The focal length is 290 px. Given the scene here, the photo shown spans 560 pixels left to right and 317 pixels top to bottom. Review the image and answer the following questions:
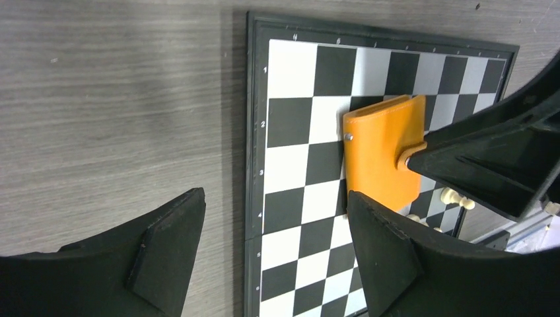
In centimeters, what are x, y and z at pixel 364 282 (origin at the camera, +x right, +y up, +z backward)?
(3.6, -5.3, -12.1)

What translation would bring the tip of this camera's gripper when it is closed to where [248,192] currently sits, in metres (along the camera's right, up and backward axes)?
(-0.020, -0.006, -0.057)

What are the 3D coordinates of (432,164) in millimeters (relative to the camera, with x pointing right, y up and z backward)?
(116, -4, -217)

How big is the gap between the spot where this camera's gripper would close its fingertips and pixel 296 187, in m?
0.08

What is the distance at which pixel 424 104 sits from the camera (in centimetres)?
23.7

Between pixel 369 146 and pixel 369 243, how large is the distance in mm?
121

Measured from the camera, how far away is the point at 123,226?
9.4 centimetres

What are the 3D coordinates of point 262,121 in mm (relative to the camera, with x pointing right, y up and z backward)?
(-12, 26, -192)

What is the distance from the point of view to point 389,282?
3.69 inches

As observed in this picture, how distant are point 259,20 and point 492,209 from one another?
0.20 m

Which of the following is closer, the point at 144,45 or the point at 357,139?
the point at 144,45

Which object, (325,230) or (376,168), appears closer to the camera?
(376,168)

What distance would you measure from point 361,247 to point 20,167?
18.5 cm

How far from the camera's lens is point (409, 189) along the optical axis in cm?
26.3

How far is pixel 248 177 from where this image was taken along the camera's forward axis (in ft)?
0.66

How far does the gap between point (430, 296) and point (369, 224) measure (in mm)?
45

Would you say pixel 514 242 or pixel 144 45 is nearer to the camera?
pixel 144 45

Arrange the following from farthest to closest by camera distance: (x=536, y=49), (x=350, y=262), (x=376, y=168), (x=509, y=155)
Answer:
(x=536, y=49)
(x=350, y=262)
(x=376, y=168)
(x=509, y=155)

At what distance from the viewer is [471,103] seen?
11.81 inches

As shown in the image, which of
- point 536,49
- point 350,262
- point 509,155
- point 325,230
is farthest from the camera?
point 536,49

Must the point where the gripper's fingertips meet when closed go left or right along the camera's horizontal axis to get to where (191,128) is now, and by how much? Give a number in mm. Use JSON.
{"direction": "left", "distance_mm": 57}

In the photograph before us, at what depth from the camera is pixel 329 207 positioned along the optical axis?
25.1 cm

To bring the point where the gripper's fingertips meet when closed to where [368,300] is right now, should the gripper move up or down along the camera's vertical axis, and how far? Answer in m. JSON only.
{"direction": "down", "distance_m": 0.040}

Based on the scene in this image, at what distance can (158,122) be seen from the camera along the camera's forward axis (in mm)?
181

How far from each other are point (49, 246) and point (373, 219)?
0.635ft

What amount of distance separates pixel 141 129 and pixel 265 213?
0.10 m

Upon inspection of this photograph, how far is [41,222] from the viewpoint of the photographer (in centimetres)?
16.9
